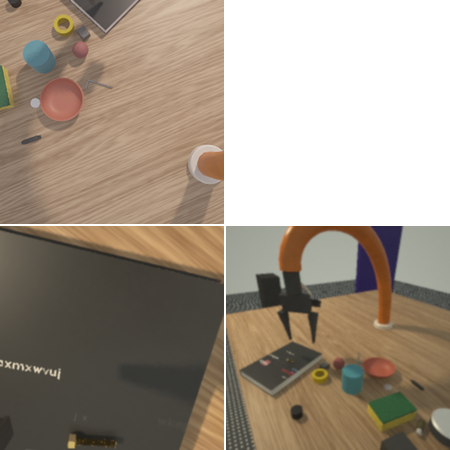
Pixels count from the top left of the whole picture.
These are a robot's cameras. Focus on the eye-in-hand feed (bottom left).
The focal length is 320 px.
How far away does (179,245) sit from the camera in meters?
0.173

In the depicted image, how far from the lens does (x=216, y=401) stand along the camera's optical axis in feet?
0.655

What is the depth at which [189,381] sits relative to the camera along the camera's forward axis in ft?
0.562

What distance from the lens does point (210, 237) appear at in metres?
0.170

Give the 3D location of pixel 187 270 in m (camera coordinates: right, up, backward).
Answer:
(0.042, 0.037, -0.176)

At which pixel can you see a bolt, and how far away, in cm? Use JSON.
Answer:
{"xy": [88, 442], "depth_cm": 18.0}

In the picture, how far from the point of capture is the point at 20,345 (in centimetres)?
17.0

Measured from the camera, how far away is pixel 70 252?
0.155 m

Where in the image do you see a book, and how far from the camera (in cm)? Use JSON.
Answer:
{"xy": [54, 382], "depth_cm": 17.5}

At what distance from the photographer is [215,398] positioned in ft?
0.652

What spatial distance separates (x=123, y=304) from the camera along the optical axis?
16.0 cm
